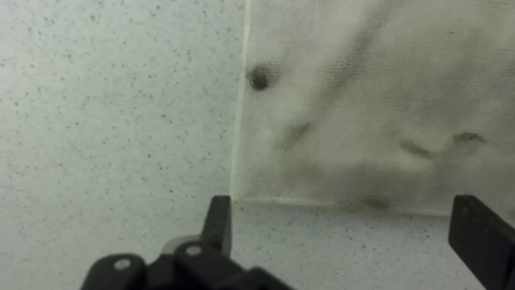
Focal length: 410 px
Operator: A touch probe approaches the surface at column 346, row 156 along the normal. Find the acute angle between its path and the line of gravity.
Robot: Approx. 0°
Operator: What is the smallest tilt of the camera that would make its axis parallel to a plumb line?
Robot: Approx. 29°
